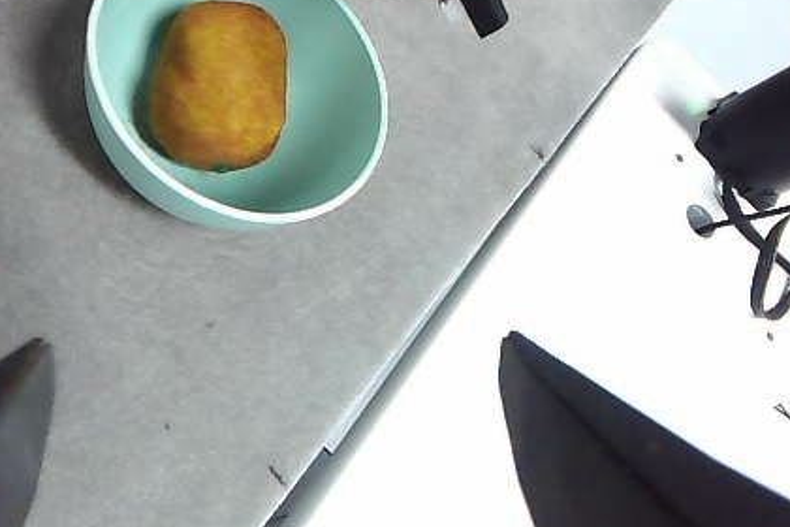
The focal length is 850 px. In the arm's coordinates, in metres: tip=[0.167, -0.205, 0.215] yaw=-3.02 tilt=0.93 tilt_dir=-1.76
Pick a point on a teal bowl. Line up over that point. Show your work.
Teal bowl: at (330, 147)
Where the gripper would land: (59, 516)
Gap right in the image ≈ 0.086 m
Gap up in the image ≈ 0.137 m
Image right, in the arm's axes = (cos(yaw), sin(yaw)) = (cos(-3.02), sin(-3.02)) = (-0.993, -0.121)
Image up, in the arm's axes = (-sin(yaw), cos(yaw)) = (0.121, -0.993)
Move = gap right × image right + gap up × image up = 0.086 × (-0.993, -0.121) + 0.137 × (0.121, -0.993) = (-0.069, -0.146) m
Goal = tip + move = (0.167, -0.205) + (-0.069, -0.146) = (0.098, -0.351) m
Length of the move = √((-0.069)² + (-0.146)²) = 0.161 m
Lined up to begin with (within 0.02 m)? 0.161 ≥ 0.02, so no
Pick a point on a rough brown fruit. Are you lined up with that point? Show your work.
Rough brown fruit: at (217, 106)
Where the gripper would land: (59, 516)
Gap right in the image ≈ 0.034 m
Gap up in the image ≈ 0.137 m
Image right, in the arm's axes = (cos(yaw), sin(yaw)) = (cos(-3.02), sin(-3.02)) = (-0.993, -0.121)
Image up, in the arm's axes = (-sin(yaw), cos(yaw)) = (0.121, -0.993)
Move = gap right × image right + gap up × image up = 0.034 × (-0.993, -0.121) + 0.137 × (0.121, -0.993) = (-0.017, -0.140) m
Goal = tip + move = (0.167, -0.205) + (-0.017, -0.140) = (0.150, -0.345) m
Length of the move = √((-0.017)² + (-0.140)²) = 0.141 m
Lined up (within 0.02 m)? 0.141 ≥ 0.02, so no
